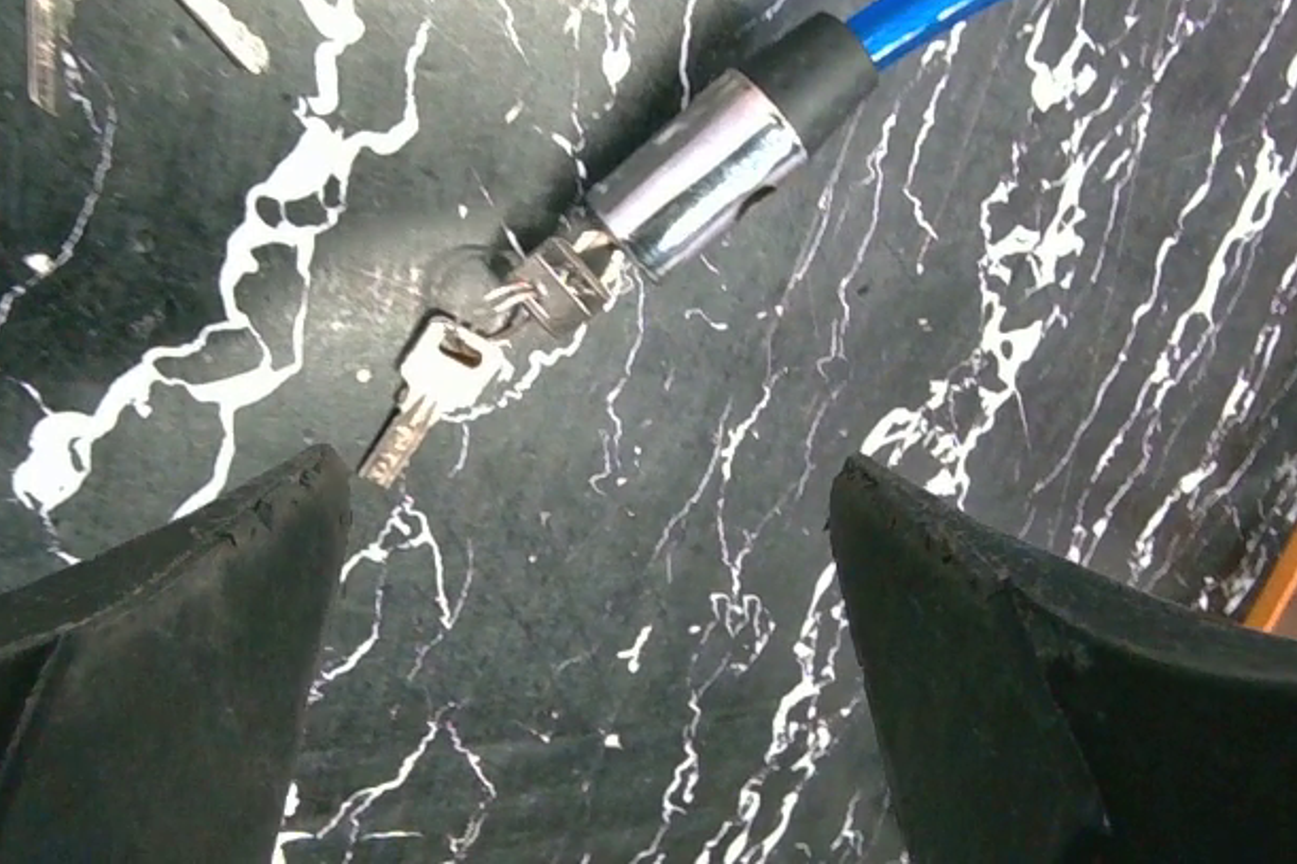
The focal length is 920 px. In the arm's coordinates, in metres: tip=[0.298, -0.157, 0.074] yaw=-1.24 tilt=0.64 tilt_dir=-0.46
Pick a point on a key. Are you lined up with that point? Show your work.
Key: at (451, 366)
Spot straight below the gripper: (460, 342)
Offset right in the picture ≈ -0.002 m
Offset up in the picture ≈ -0.006 m
Picture right, in the arm's axes = (cos(yaw), sin(yaw)) = (cos(-1.24), sin(-1.24)) = (0.325, -0.946)
Picture up, in the arm's axes = (-sin(yaw), cos(yaw)) = (0.946, 0.325)
Move = offset right × picture right + offset up × picture up = -0.002 × (0.325, -0.946) + (-0.006) × (0.946, 0.325) = (-0.006, 0.000) m
New position = tip + move = (0.298, -0.157) + (-0.006, 0.000) = (0.292, -0.157) m
Distance to move = √((-0.006)² + 0.000²) = 0.006 m
Lined up (within 0.02 m)? 0.006 < 0.02, so yes
